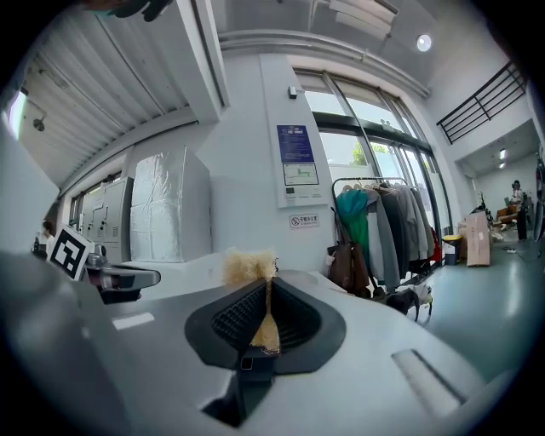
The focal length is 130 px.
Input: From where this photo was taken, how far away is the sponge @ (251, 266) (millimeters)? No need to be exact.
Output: 115mm
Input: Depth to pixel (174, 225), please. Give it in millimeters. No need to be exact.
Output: 568mm
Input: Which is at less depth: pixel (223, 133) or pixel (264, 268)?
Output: pixel (264, 268)
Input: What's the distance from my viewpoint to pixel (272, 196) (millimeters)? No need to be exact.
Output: 1056mm
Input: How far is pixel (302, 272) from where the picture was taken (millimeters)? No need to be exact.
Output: 846mm
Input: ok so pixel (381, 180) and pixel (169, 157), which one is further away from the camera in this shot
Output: pixel (381, 180)
